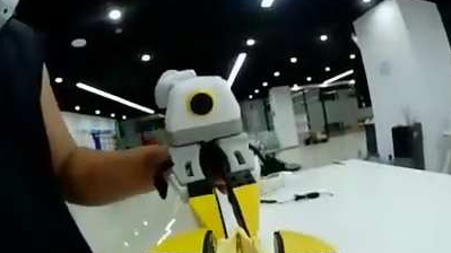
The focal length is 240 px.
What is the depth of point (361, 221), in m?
0.799
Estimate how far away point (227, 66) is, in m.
4.930
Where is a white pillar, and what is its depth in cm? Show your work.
Location: (279, 96)
Opposite edges: (278, 87), (288, 147)
Span in the image = sqrt((288 - 278)^2 + (147 - 87)^2) = 61 px
Real span ≈ 156.5 cm
Distance = focal length * real span / span in the image = 240 * 156.5 / 61 = 615.7 cm
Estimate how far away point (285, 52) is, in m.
4.587
